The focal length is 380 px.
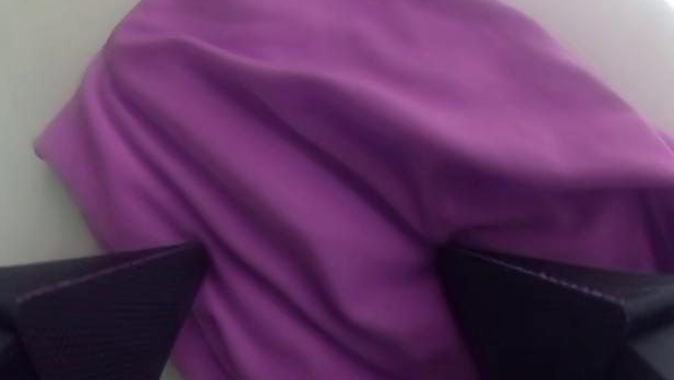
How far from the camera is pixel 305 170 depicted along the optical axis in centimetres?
9.3

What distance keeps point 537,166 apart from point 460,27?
0.153 feet

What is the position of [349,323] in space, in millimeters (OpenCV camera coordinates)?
(3, 33, 87)

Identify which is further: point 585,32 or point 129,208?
point 585,32

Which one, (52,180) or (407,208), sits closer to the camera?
(407,208)

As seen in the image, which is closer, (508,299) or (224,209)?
(508,299)

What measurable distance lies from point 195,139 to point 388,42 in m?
0.059

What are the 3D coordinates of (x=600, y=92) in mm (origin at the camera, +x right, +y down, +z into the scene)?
(78, -27, 88)

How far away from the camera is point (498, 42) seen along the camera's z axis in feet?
0.312

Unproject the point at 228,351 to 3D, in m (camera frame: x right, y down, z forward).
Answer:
(-0.028, 0.043, 0.091)

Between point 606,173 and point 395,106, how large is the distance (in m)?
0.058

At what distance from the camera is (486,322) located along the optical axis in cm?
7.7

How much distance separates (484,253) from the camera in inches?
3.06

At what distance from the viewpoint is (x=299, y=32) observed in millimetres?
98

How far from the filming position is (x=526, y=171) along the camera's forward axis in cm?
8.0

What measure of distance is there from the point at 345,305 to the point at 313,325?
1.0cm

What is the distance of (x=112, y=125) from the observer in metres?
0.100

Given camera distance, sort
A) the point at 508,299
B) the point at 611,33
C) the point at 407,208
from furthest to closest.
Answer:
the point at 611,33
the point at 407,208
the point at 508,299

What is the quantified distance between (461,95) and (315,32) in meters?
0.044

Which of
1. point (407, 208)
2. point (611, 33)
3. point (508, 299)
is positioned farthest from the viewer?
point (611, 33)

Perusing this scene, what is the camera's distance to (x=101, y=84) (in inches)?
4.08

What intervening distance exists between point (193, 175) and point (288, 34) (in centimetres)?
4.7

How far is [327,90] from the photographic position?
9.0cm
